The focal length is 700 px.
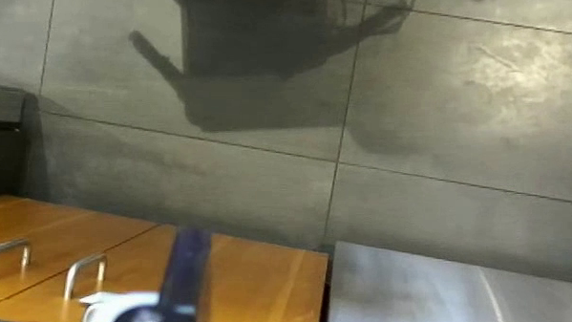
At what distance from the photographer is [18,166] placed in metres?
1.223

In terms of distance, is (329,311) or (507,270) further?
(507,270)

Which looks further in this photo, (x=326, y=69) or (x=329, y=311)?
(x=326, y=69)

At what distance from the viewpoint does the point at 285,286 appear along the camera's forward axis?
2.938ft

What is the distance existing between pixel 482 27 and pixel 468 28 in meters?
0.025

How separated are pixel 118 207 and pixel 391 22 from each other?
589mm

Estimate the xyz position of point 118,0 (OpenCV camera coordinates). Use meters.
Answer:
(-0.299, -0.286, 1.255)

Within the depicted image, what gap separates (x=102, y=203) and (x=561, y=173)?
819 mm

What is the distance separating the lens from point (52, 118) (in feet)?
4.166

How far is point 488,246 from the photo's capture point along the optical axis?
4.086ft

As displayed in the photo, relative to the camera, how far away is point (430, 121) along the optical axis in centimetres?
124.3

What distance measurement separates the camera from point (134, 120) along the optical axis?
49.69 inches

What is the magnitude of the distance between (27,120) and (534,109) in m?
0.906

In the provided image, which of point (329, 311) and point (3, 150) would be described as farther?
point (3, 150)

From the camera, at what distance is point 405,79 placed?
124.2 centimetres

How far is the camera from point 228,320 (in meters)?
0.707

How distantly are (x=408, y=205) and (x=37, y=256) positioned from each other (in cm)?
66.9

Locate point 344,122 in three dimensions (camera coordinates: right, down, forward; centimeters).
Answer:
(10.3, -6.7, 124.7)

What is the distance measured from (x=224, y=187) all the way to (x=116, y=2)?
0.383 m

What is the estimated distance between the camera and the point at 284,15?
1.244 meters

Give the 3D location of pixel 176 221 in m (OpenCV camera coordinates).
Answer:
(-0.200, 0.110, 1.266)
